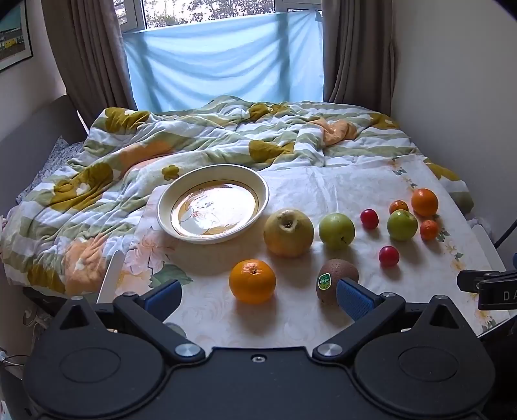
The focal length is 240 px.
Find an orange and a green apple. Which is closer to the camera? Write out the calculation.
Orange: pixel (252, 280), depth ≈ 27.3 cm
Green apple: pixel (403, 225), depth ≈ 31.9 cm
Compare the depths: 27.3 < 31.9
Closer: orange
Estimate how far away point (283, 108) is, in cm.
114.0
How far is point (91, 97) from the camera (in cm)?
110.0
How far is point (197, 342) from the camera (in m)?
0.265
